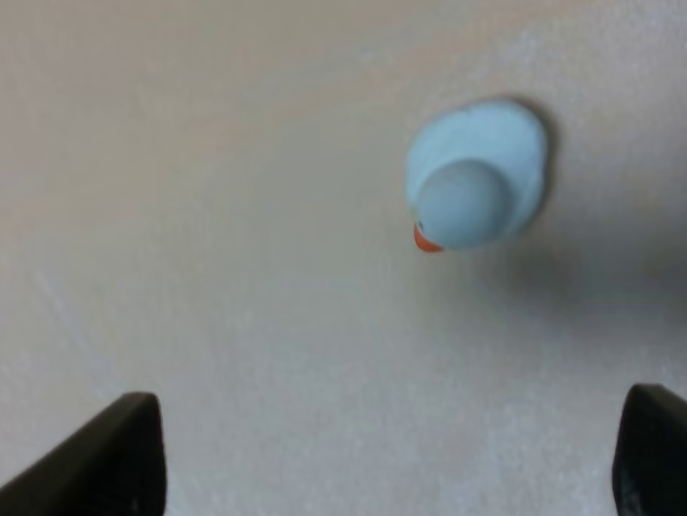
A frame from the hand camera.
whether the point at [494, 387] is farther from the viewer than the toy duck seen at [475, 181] Yes.
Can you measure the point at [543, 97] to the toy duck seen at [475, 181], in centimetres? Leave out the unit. 5.3
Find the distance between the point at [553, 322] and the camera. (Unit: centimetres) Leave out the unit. 27.5
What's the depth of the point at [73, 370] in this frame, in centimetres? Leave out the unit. 29.8
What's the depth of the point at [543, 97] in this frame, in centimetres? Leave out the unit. 25.4
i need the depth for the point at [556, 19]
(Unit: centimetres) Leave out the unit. 24.7
